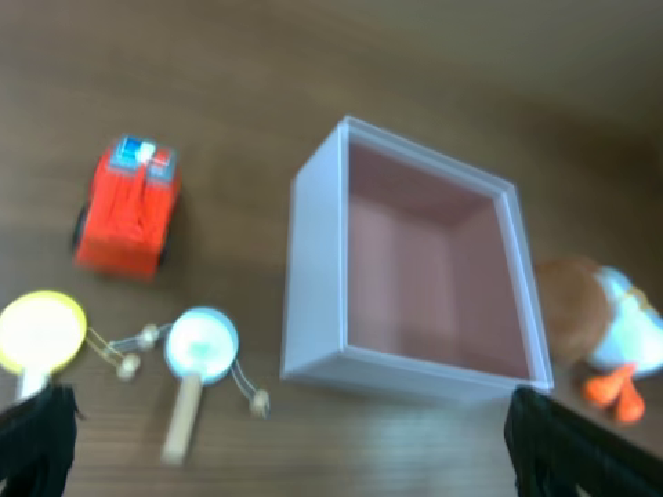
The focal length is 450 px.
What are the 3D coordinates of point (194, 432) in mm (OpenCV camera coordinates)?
(-93, 125, 296)

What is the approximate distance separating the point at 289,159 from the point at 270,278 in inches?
5.02

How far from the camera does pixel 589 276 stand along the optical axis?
0.53 m

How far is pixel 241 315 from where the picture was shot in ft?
1.14

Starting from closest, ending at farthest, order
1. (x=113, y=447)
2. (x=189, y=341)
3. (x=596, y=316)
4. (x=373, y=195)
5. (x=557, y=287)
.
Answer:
(x=113, y=447) → (x=189, y=341) → (x=373, y=195) → (x=596, y=316) → (x=557, y=287)

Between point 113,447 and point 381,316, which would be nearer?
point 113,447

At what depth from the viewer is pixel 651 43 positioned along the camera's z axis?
688 mm

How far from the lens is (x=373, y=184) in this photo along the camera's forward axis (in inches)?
17.40

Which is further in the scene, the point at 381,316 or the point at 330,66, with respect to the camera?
the point at 330,66

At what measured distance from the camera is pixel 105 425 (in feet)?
0.89

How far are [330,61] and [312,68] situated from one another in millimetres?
32

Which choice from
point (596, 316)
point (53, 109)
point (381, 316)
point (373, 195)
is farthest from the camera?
point (596, 316)

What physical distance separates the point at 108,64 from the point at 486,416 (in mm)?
469

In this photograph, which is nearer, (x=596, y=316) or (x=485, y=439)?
(x=485, y=439)

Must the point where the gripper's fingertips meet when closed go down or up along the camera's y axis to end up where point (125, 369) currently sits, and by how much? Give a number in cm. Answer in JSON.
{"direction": "down", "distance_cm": 4.6}

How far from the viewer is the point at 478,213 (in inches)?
18.33

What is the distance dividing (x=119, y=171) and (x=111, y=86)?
0.14 metres

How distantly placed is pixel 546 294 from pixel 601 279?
0.06 meters

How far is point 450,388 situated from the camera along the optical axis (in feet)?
1.20

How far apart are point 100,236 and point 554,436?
24.9 cm

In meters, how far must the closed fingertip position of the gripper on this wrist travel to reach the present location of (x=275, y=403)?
0.26

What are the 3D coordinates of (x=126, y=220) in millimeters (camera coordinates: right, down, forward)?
(-123, -17, 260)

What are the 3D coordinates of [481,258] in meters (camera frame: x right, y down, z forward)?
(0.145, 0.010, 0.450)

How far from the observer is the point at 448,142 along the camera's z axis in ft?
1.88

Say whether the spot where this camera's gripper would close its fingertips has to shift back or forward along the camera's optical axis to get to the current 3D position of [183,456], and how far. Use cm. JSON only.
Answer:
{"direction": "forward", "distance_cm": 18.3}

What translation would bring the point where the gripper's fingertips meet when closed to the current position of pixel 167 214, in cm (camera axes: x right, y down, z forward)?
(-9.5, -5.5, 18.3)

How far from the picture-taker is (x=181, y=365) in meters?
0.30
